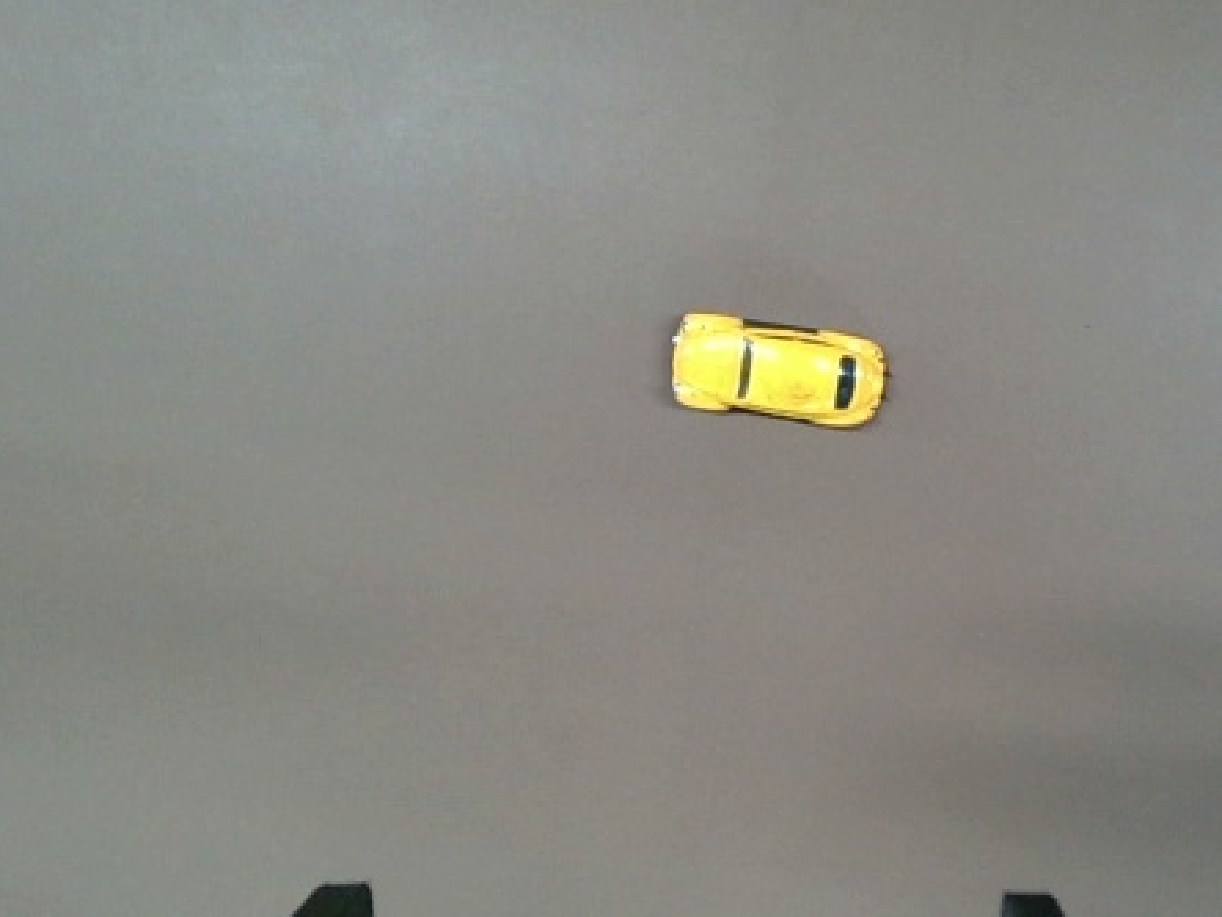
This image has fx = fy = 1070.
**Can you estimate how wide the yellow beetle car near [824, 378] actually is (inches)? Just the number.**
1.7

**How far back from the lens is the yellow beetle car near [824, 378] (inches)? Just the number.**
20.3

**If you measured the yellow beetle car near [824, 378] with a tape, what would you get along its longest side (inches)? Just the number.**
4.1

